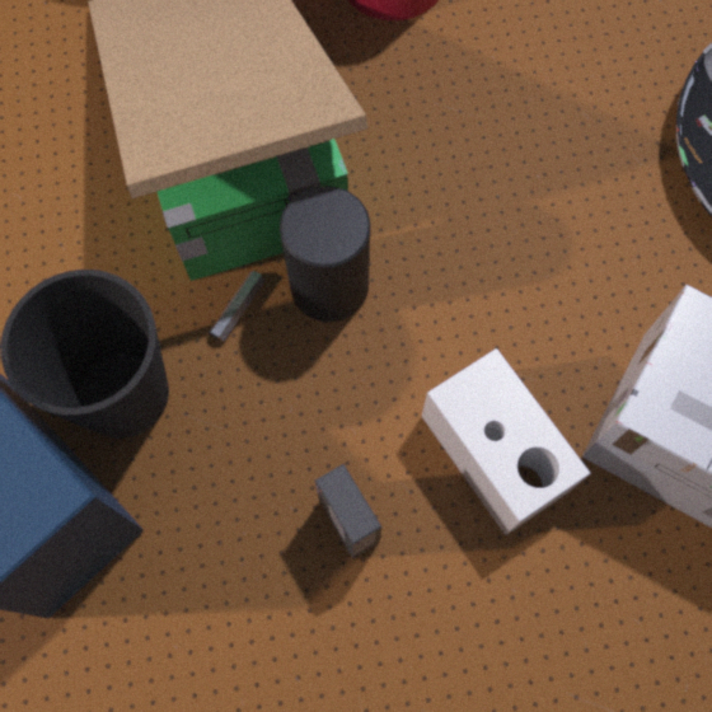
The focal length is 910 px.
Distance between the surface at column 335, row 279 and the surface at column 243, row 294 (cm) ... 7.2
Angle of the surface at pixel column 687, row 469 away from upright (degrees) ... 1
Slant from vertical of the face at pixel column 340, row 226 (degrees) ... 90
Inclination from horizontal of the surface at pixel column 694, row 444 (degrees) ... 0
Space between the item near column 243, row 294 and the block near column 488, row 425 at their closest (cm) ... 11.2
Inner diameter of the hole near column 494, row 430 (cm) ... 1.0
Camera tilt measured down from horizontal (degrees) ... 71
